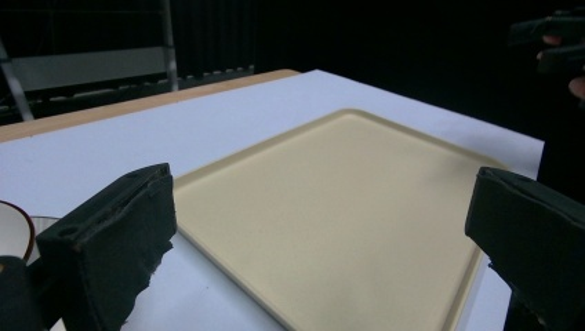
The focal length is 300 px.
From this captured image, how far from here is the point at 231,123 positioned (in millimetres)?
451

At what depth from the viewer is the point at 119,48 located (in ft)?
5.968

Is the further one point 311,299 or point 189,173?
point 189,173

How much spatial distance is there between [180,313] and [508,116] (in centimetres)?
97.2

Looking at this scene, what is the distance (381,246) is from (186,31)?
241.7 cm

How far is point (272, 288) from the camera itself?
219mm

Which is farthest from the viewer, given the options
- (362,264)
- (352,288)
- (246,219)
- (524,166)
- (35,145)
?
(524,166)

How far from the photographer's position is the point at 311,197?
0.315 metres

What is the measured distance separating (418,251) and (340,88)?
1.504 ft

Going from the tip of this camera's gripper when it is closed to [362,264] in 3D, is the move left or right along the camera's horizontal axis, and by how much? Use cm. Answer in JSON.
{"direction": "right", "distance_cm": 4.8}

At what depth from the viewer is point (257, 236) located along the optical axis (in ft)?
0.855

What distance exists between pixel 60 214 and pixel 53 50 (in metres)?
1.841

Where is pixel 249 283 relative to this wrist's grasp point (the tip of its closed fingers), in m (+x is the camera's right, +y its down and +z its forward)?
(-0.041, 0.077, 0.102)

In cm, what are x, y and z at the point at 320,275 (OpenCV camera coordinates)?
(2.2, 8.5, 23.4)

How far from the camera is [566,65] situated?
12.08 inches

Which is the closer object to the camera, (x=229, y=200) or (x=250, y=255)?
(x=250, y=255)

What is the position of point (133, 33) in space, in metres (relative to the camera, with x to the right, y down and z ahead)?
(-0.993, -0.822, 1.850)

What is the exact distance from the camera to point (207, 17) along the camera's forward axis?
2315 millimetres

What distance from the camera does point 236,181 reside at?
1.065ft

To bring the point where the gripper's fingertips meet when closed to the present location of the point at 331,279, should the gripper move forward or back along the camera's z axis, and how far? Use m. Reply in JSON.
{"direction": "forward", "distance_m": 0.118}

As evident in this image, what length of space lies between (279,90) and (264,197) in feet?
1.140

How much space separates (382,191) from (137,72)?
1.877m

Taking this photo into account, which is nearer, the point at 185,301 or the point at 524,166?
the point at 185,301

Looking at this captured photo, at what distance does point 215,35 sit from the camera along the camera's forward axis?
2.422m

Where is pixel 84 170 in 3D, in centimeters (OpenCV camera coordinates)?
(-22.1, 0.5, 31.6)

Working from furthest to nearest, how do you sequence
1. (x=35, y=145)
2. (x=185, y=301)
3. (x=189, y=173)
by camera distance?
(x=35, y=145) > (x=189, y=173) > (x=185, y=301)

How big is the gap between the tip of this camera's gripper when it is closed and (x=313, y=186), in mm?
219
